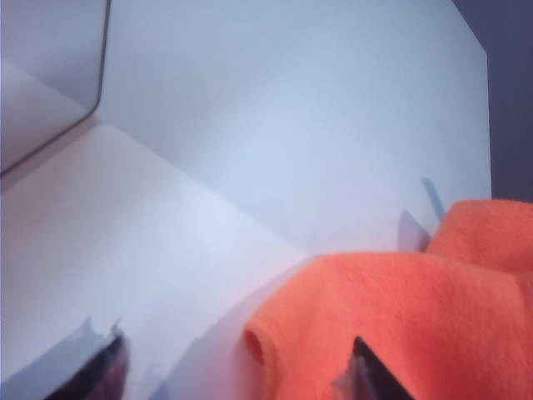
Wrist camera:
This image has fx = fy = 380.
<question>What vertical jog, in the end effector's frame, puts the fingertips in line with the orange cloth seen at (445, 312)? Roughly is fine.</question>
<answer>down: 0.05 meters</answer>
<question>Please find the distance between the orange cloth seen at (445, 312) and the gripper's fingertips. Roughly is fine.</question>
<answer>about 0.12 meters</answer>
